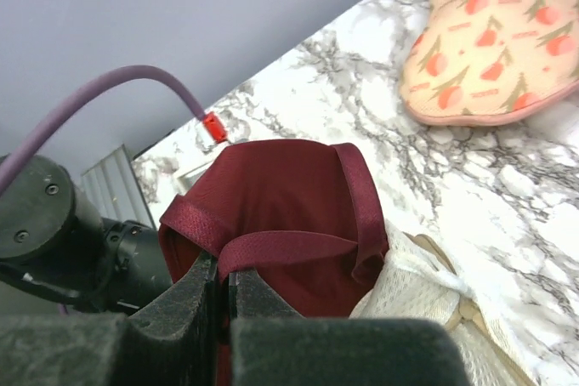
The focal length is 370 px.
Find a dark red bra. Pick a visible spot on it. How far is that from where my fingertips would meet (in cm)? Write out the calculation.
Where the fingertips would meet: at (225, 252), depth ≈ 14.9 cm
Dark red bra: at (279, 191), depth ≈ 15.2 cm
Ahead = object depth - fingertip depth = 15.2 - 14.9 = 0.3 cm
Right of the fingertips ≈ 2.2 cm
Down from the fingertips ≈ -2.4 cm
Distance = √(ahead² + right² + down²) = √(0.3² + 2.2² + (-2.4)²) = 3.3 cm
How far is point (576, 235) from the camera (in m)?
0.322
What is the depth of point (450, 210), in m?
0.376
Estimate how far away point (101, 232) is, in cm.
23.1
